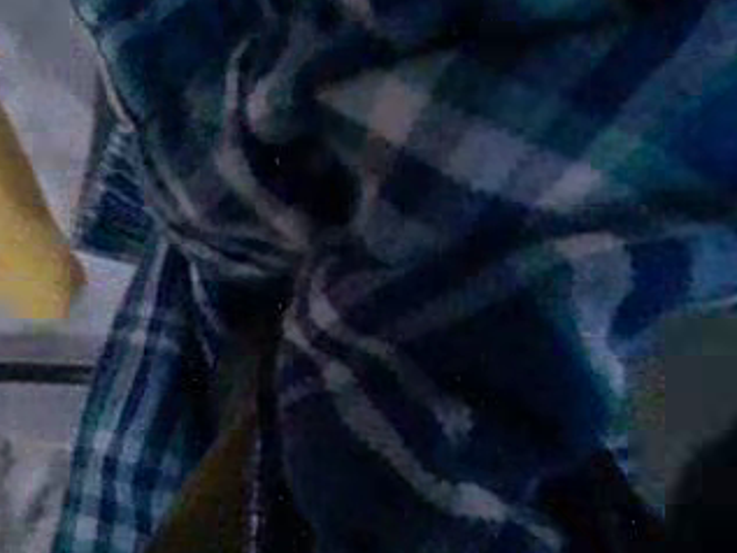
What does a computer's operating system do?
It manages the computer's hardware and lets other programs run on it.
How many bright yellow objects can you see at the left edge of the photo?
You can see one bright yellow object at the left edge.
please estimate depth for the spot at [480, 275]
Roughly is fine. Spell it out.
Six centimetres.
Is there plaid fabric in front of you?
Yes, there is plaid fabric in front of you.
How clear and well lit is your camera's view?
The view is dim and blurry, with much of it in dark shadow.
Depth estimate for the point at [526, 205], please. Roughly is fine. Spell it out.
Six centimetres.
